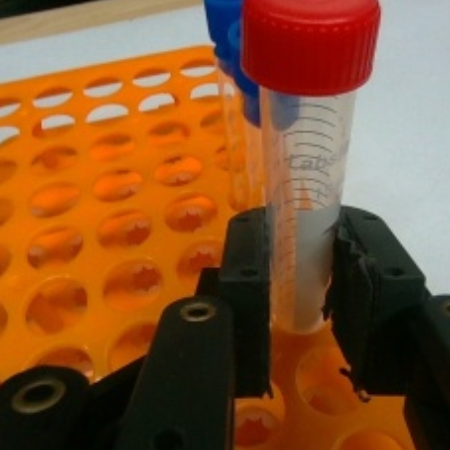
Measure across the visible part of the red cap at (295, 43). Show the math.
True size ≈ 1.9 cm
Opposite edges: (242, 43), (373, 43)
Size in the image = 373 - 242 = 131 px
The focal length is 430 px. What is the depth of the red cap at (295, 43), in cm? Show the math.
Depth = focal length · true size / size in the image = 430 · 1.9 / 131 = 6.2 cm
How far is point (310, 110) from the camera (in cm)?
6.4
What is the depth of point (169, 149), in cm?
16.9
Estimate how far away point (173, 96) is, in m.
0.194
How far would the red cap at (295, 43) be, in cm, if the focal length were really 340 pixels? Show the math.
Depth = focal length · true size / size in the image = 340 · 1.9 / 131 = 4.9 cm
